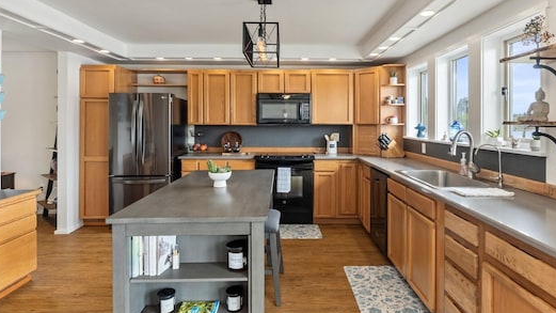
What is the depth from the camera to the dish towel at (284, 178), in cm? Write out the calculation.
Opposite edges: (284, 166), (283, 193)
Real size across the line of sight ≈ 36.3 cm
Size in the image = sqrt((284 - 283)^2 + (193 - 166)^2) = 27 px
Focal length ≈ 320 px
Depth = focal length * real size / size in the image = 320 * 36.3 / 27 = 430.2 cm
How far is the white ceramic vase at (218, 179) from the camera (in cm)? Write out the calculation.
Opposite edges: (208, 174), (231, 174)
Real size across the line of sight ≈ 17.8 cm
Size in the image = 231 - 208 = 23 px
Depth = focal length * real size / size in the image = 320 * 17.8 / 23 = 247.7 cm
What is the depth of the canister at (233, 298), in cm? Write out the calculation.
Opposite edges: (234, 285), (234, 312)
Real size across the line of sight ≈ 15.4 cm
Size in the image = 312 - 285 = 27 px
Depth = focal length * real size / size in the image = 320 * 15.4 / 27 = 182.5 cm
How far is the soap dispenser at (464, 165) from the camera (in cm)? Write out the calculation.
Opposite edges: (462, 152), (465, 176)
Real size across the line of sight ≈ 20.3 cm
Size in the image = sqrt((465 - 462)^2 + (176 - 152)^2) = 24 px
Depth = focal length * real size / size in the image = 320 * 20.3 / 24 = 270.7 cm
